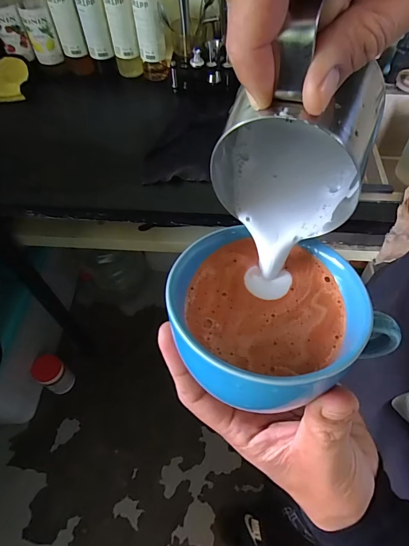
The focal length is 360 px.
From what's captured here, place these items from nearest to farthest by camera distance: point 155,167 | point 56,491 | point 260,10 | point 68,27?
point 260,10
point 155,167
point 68,27
point 56,491

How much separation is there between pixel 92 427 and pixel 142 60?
4.039 ft

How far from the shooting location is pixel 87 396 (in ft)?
4.68

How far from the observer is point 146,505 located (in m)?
1.23

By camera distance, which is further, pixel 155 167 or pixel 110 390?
pixel 110 390

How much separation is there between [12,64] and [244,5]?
3.243 ft

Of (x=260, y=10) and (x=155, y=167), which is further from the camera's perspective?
(x=155, y=167)

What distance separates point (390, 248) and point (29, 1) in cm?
97.1

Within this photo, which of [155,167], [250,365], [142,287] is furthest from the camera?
[142,287]

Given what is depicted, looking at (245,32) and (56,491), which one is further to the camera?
(56,491)

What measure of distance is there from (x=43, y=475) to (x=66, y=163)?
3.560 feet

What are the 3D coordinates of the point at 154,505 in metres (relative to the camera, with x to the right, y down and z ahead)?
(-0.158, 0.753, 1.236)

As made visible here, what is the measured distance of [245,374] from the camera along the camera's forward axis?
0.14 meters

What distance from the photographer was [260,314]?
0.18 metres

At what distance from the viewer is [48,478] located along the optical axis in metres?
1.28

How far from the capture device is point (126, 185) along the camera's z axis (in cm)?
72.0

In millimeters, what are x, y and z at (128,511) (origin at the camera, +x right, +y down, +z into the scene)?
(-239, 756, 1219)

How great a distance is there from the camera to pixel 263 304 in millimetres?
180

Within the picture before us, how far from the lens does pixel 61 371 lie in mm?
1299

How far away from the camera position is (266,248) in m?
0.18

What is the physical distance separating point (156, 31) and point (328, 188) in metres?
0.83

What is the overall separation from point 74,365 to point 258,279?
141.9cm

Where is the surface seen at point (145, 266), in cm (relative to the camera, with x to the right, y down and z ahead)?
(-24.3, -3.4, 151.7)
